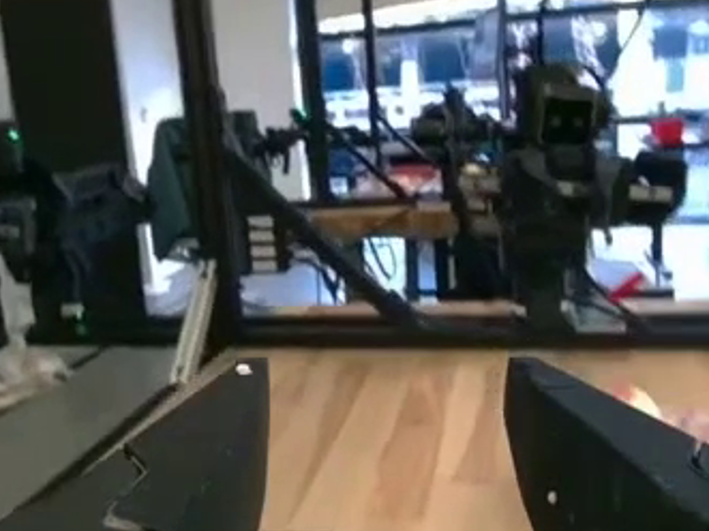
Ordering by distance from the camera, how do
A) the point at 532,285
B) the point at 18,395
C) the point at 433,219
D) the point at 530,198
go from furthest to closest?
the point at 18,395, the point at 433,219, the point at 532,285, the point at 530,198

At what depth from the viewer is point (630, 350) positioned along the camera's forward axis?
720mm

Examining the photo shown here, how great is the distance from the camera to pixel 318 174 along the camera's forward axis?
2.487 metres

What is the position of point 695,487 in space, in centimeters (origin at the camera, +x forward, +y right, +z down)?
(6.6, 3.2, 2.1)

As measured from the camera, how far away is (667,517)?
6.7 centimetres

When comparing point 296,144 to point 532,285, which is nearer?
point 532,285

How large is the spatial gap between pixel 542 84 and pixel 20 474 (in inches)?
20.98

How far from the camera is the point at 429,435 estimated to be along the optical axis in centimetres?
56.9

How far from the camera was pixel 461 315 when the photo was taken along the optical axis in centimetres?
81.4

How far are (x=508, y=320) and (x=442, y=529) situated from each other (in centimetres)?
36.8

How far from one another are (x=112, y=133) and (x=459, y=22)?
2.364 metres

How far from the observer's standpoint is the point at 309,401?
2.150 feet

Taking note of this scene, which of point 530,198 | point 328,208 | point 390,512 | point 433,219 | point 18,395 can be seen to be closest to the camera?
point 390,512

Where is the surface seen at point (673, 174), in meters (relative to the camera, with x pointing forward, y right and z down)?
(0.562, 0.255, -0.073)

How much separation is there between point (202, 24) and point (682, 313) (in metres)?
0.600

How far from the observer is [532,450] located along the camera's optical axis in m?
0.096

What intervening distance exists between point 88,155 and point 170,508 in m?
3.255

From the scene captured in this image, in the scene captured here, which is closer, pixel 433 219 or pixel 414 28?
pixel 433 219

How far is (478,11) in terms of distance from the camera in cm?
435.4

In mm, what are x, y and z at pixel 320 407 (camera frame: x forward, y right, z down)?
(637, -32, 130)

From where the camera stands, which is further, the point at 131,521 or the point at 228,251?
the point at 228,251

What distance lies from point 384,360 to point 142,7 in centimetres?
310.0

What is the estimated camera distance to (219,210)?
77.5 cm
